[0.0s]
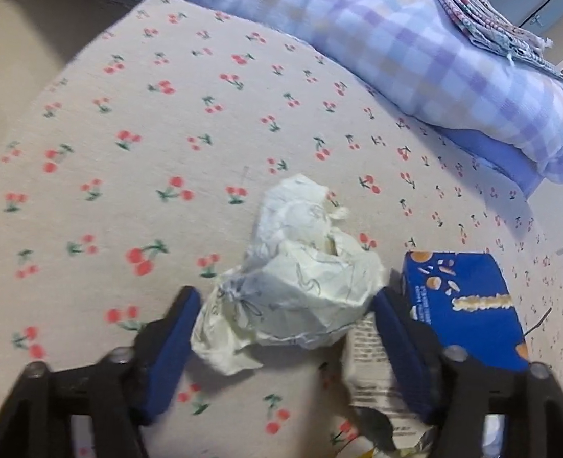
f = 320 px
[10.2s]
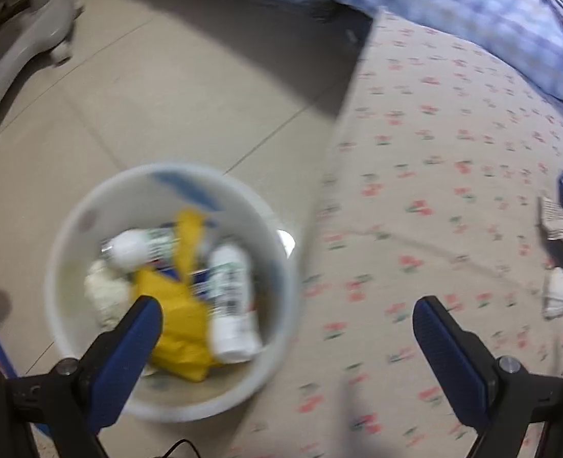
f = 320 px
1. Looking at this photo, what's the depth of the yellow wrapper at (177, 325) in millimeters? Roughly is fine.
Its depth is about 228 millimetres.
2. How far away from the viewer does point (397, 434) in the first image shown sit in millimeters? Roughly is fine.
The depth is 120 millimetres.
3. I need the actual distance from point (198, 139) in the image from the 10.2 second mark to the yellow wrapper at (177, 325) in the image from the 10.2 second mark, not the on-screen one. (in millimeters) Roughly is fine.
Straight line: 459 millimetres.
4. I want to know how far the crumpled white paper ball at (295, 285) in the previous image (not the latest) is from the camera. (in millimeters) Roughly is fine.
Roughly 102 millimetres from the viewpoint.
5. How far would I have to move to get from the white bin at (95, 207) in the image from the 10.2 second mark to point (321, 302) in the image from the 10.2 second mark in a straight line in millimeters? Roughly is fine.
Looks like 183 millimetres.
